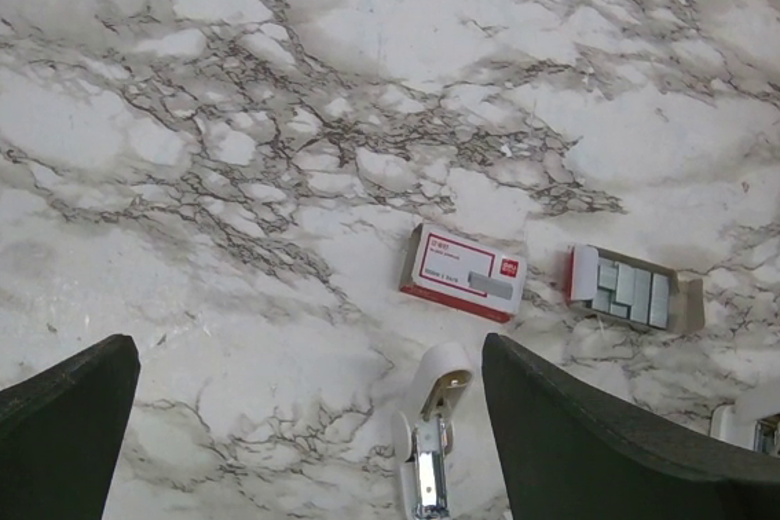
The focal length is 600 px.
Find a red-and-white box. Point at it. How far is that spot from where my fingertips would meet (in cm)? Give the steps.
Where the fingertips would meet: pixel (307, 348), depth ≈ 14.9 cm
Red-and-white box: pixel (458, 273), depth ≈ 34.1 cm
Ahead = object depth − fingertip depth = 34.1 − 14.9 = 19.2 cm
Right of the fingertips ≈ 7.7 cm
Down from the fingertips ≈ -1.9 cm
Straight-line distance = √(ahead² + right² + down²) = √(19.2² + 7.7² + (-1.9)²) = 20.8 cm
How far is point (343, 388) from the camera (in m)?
0.330
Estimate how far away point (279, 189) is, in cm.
34.6
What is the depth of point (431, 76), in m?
0.382
